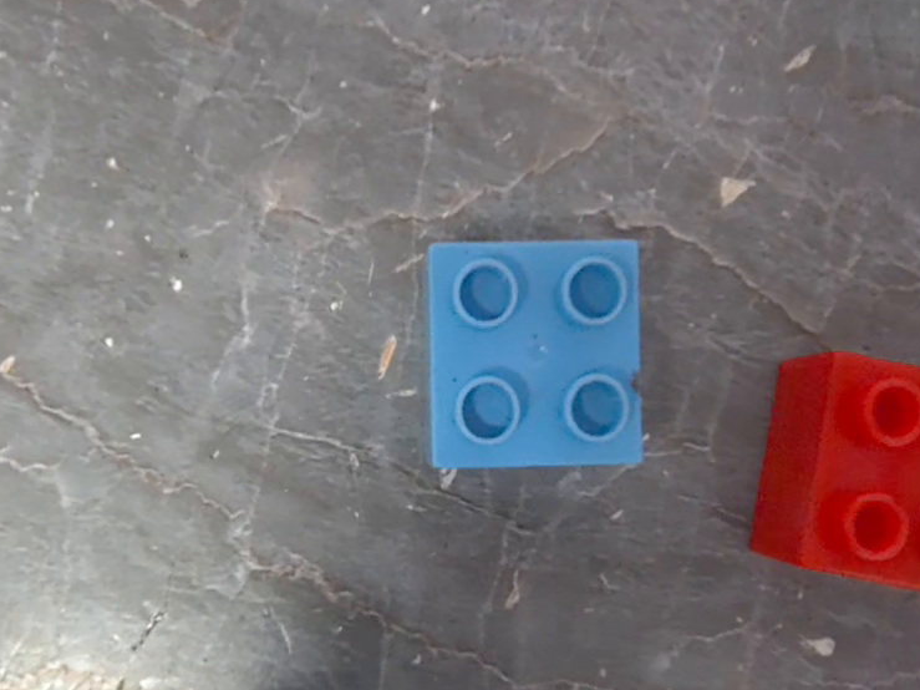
Does the light-blue lego brick at (530, 309) fit in 0.019 m of space side to side?
a. Yes
b. No
Answer:
b.
Tell me the distance from the viewpoint to the light-blue lego brick at (530, 309).
a. 0.068 m
b. 0.231 m
c. 0.125 m
d. 0.037 m
Answer:
c.
